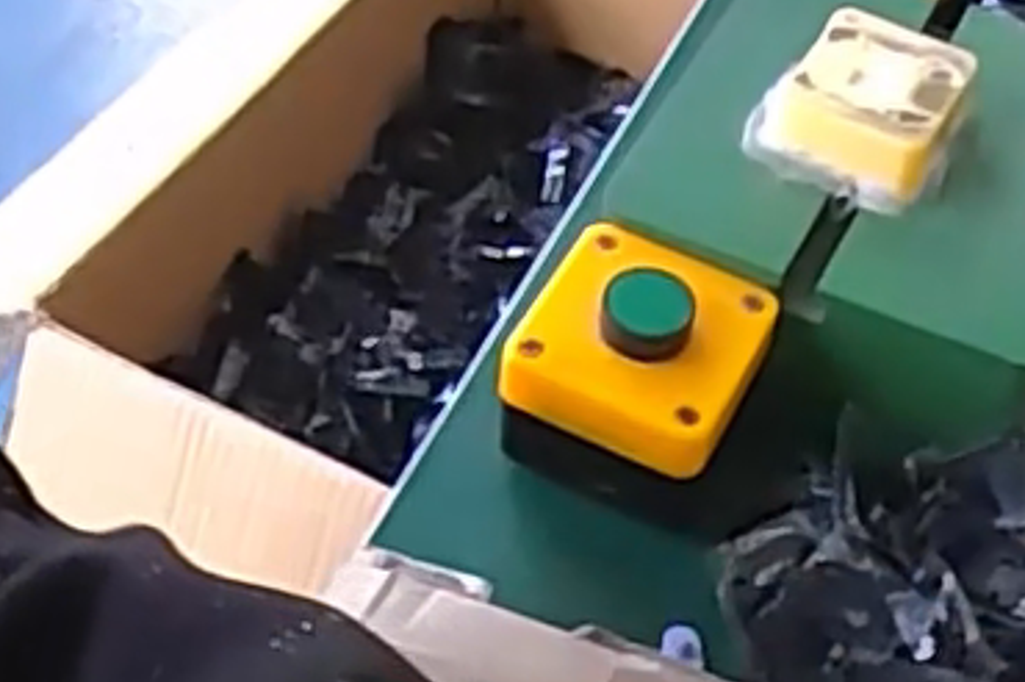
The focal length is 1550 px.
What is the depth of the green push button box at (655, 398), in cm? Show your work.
Opposite edges: (500, 351), (761, 463)
True size ≈ 8.9 cm
Size in the image = √((761 − 500)² + (463 − 351)²) = 284 px
Distance = focal length × true size ÷ size in the image = 1550 × 8.9 ÷ 284 = 48.6 cm
